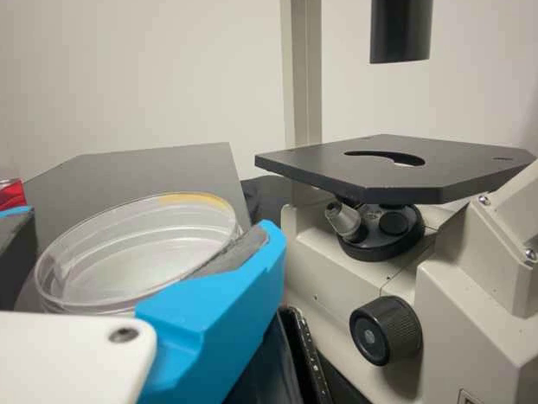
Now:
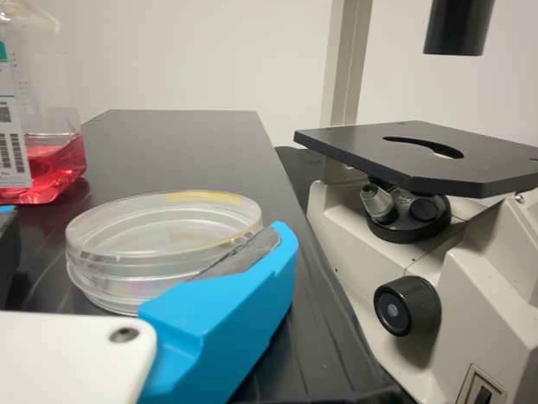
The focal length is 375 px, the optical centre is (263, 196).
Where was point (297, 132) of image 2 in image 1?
[256, 157]
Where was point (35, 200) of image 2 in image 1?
out of view
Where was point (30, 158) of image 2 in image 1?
out of view
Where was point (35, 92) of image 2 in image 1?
out of view
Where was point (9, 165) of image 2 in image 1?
out of view
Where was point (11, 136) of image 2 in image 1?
out of view
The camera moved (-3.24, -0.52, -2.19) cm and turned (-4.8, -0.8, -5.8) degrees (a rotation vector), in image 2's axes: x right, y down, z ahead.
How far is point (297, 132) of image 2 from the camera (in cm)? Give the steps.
In image 1: (256, 157)
Lens distortion: small
Without the rotation = (256, 157) rotated by (4.8, 0.8, 5.8) degrees = (267, 125)
Disparity in x = 267 − 297 = -30 px
Pixels from centre = 267 − 263 = 4 px
Depth = (focal length × move right − pixels from centre × move ahead) / disparity = (375 × (-3.24) − 4 × (-2.19)) / (-30) = (-1215 − (-8.76)) / (-30) = -1206.24 / (-30) = 40.2 cm
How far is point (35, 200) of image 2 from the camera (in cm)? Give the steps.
In image 1: out of view, so can't triangulate
Depth by eye ≈ 26.4 cm
